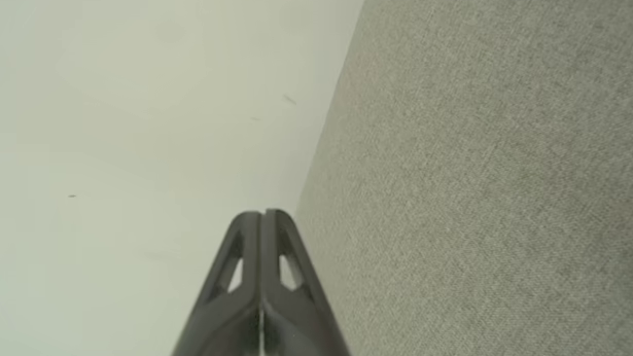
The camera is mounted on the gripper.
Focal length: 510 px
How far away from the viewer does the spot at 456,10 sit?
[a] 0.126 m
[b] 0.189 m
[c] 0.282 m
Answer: c
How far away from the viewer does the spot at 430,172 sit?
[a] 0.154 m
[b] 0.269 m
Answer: b
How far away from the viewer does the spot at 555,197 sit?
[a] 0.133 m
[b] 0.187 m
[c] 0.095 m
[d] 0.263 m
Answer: b
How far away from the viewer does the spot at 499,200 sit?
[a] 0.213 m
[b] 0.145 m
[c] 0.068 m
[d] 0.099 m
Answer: a
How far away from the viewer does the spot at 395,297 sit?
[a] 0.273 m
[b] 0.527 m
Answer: a
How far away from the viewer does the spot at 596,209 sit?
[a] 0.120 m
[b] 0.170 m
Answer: b
